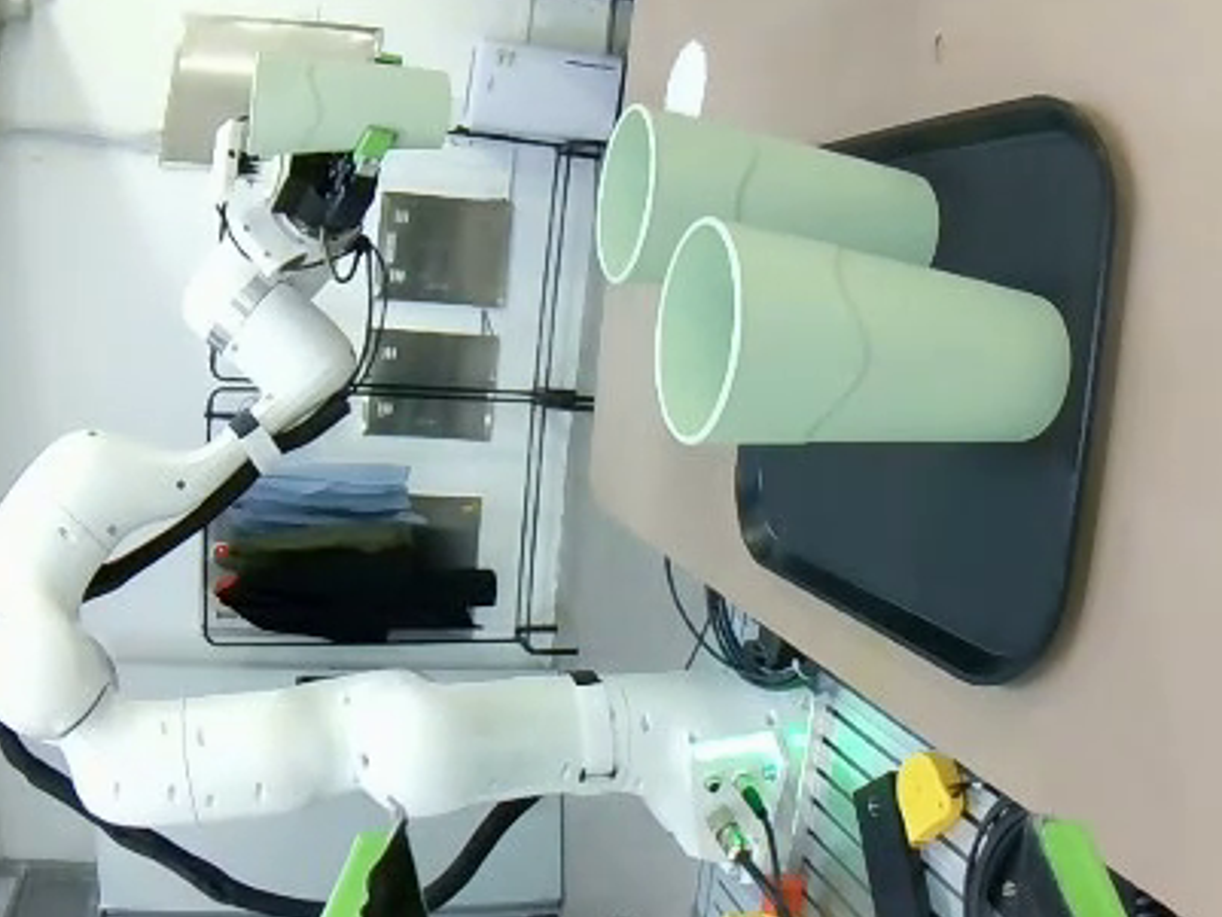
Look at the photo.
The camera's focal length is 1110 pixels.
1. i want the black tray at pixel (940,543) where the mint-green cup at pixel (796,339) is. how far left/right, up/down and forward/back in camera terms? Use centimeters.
8.4 cm to the left, then 7.1 cm up, then 15.0 cm back
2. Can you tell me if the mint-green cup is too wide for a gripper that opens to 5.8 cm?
yes
